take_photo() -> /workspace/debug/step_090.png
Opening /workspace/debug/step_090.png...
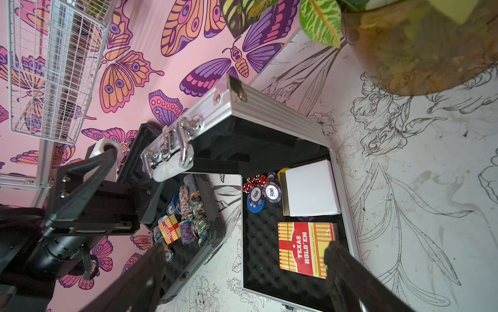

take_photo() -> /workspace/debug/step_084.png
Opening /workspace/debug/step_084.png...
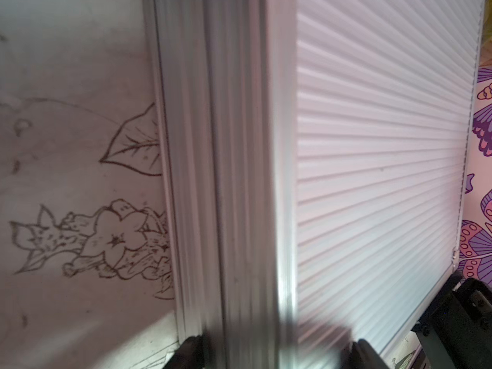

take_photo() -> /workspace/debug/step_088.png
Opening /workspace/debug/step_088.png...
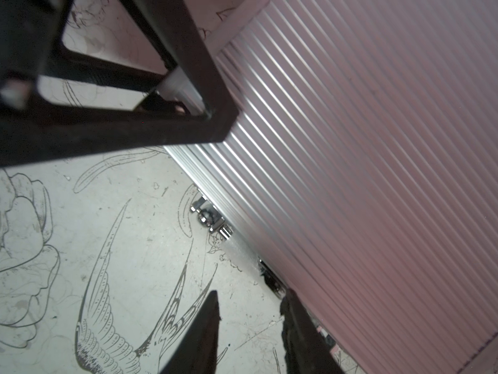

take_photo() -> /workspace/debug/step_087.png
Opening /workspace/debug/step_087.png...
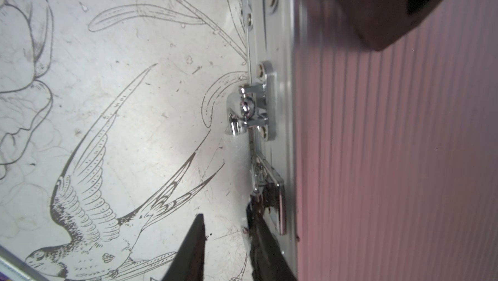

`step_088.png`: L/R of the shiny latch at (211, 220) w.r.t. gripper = Left.
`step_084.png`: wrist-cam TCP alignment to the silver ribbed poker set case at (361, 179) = Right 2 centimetres, up 6 centimetres.
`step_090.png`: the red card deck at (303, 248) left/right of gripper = Right.
